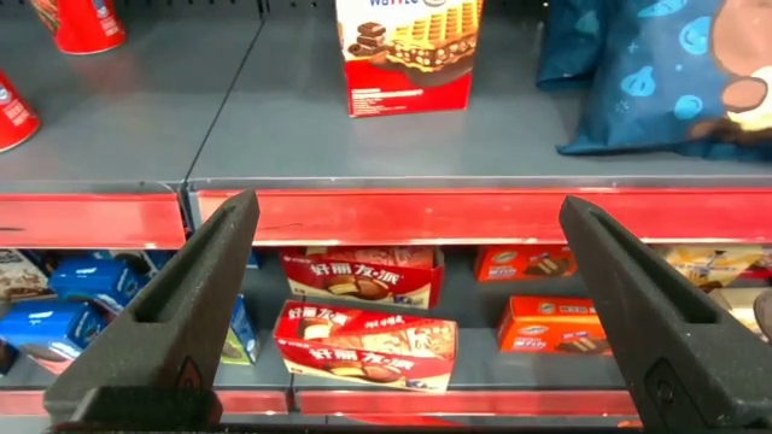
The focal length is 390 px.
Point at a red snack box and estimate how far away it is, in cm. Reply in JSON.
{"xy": [355, 345], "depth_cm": 51.8}
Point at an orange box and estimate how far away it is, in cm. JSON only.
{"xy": [550, 324], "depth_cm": 56.0}
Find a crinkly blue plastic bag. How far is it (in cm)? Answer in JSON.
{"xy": [679, 100], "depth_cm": 24.2}
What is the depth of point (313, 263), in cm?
62.7
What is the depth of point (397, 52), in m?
0.290
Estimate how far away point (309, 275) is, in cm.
65.1
